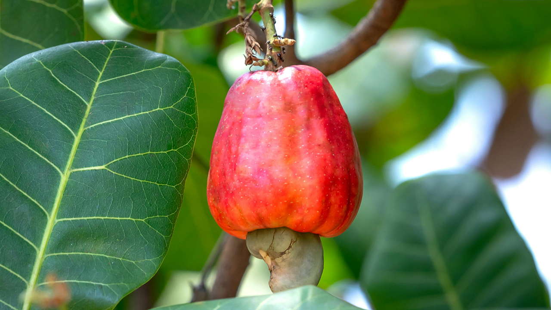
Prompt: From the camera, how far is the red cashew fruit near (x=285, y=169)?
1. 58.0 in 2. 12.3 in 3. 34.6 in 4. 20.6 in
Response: 2

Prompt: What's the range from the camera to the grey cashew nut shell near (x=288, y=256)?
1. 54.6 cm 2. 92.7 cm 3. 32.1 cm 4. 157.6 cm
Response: 3

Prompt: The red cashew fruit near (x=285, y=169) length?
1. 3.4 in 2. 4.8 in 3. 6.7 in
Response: 1

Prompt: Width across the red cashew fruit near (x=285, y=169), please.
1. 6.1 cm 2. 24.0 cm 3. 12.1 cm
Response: 1

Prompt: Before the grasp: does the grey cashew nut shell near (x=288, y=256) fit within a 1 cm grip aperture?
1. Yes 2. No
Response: 2

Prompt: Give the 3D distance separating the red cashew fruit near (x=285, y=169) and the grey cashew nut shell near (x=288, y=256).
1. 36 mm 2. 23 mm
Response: 1

